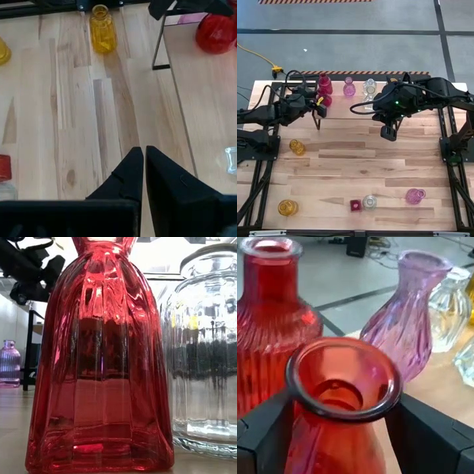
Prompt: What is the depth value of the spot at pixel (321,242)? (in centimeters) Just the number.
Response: 352.9

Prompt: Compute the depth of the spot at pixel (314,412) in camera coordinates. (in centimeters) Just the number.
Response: 8.2

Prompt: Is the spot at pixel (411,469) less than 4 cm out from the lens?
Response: no

